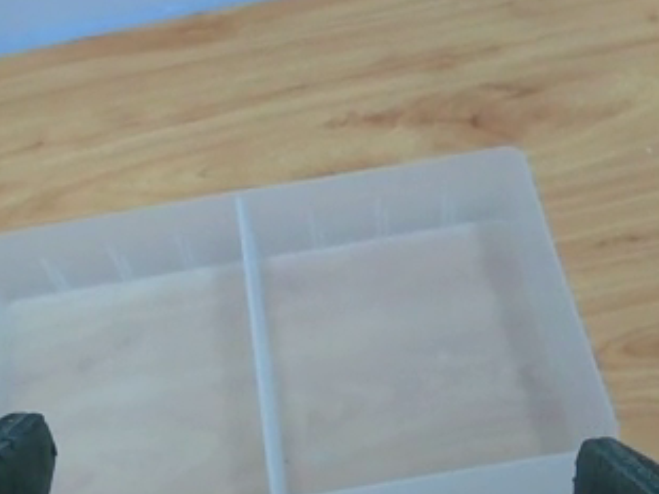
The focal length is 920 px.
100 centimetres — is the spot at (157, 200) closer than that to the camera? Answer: Yes.
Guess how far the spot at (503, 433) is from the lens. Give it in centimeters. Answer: 43.6 centimetres.
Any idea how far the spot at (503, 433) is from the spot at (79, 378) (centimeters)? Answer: 22.0 centimetres.
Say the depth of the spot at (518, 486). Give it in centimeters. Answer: 38.5 centimetres.
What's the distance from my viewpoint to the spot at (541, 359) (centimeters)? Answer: 45.9 centimetres.
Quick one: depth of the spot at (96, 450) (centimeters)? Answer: 44.9 centimetres.
